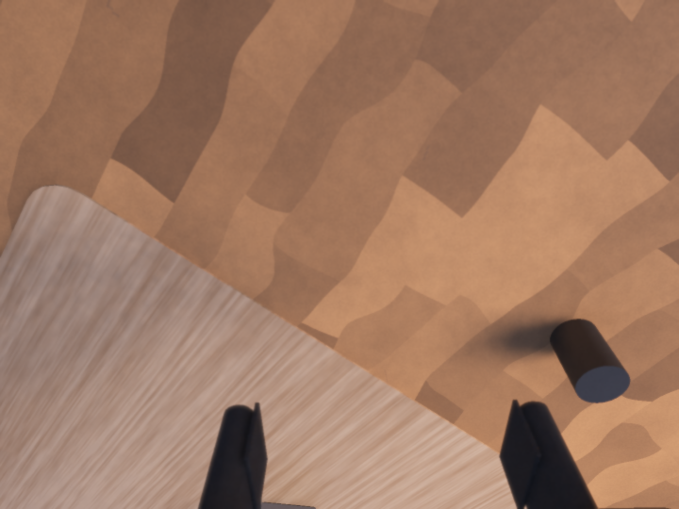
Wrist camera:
- What planar nudge makes the fingers point straight at point x=265, y=117? Answer in a sentence.
- To line the gripper up with point x=265, y=117, it should move 36 millimeters left and 62 millimeters up.
- Is the cap @ x=588, y=361 located on the left relative to the gripper in this image? Reply YES or NO.
- NO.
- What is the depth gap between the gripper fingertips and the cap @ x=588, y=361, along the approach direction only? Answer in a sentence.
- Measured along the approach axis, the fingertips are short of the cap @ x=588, y=361 by 47 millimeters.
